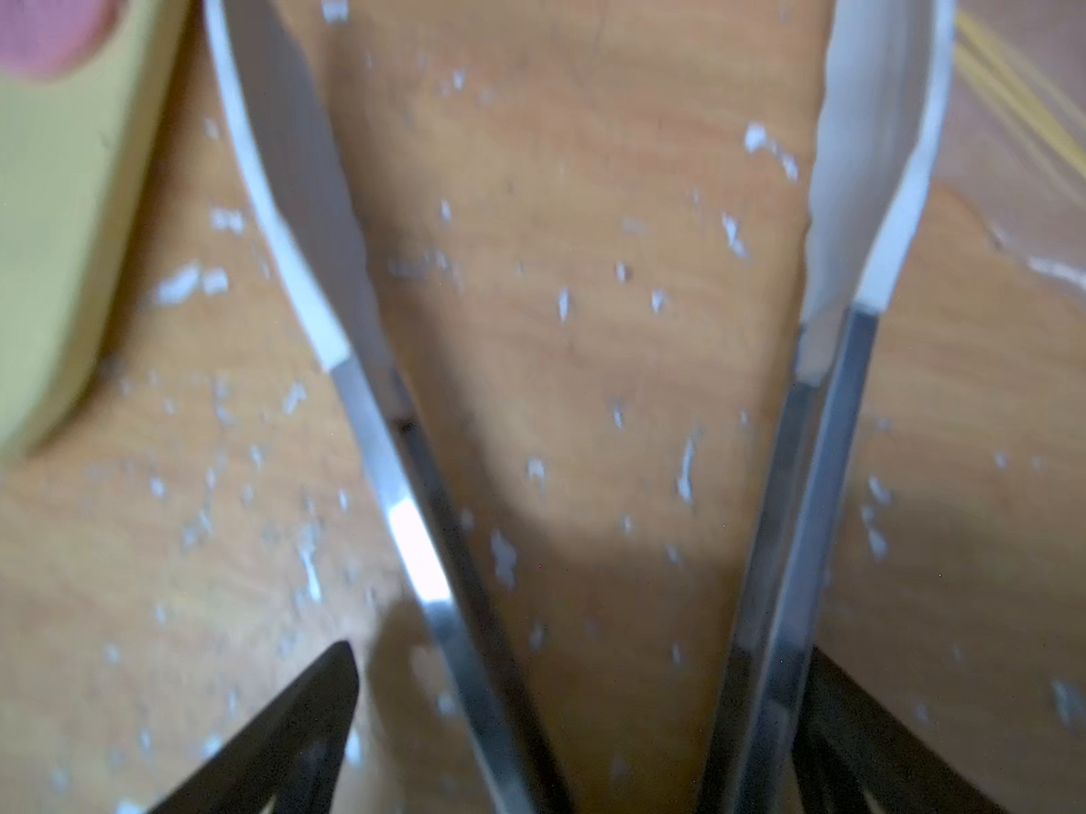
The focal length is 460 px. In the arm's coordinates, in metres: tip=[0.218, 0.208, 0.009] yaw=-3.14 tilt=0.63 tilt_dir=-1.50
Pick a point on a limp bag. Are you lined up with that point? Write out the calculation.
Limp bag: at (1071, 140)
Going straight down, the gripper lands at: (560, 658)
Offset right in the image ≈ 0.120 m
Offset up in the image ≈ 0.110 m
Image right, in the arm's axes = (cos(yaw), sin(yaw)) = (cos(-3.14), sin(-3.14)) = (-1.000, -0.002)
Image up, in the arm's axes = (-sin(yaw), cos(yaw)) = (0.002, -1.000)
Move = offset right * image right + offset up * image up = 0.120 * (-1.000, -0.002) + 0.110 * (0.002, -1.000) = (-0.120, -0.110) m
Target = tip + move = (0.218, 0.208) + (-0.120, -0.110) = (0.098, 0.098) m
Length of the move = sqrt((-0.120)^2 + (-0.110)^2) = 0.163 m
Lined up (within 0.02 m)? 0.163 >= 0.02, so no
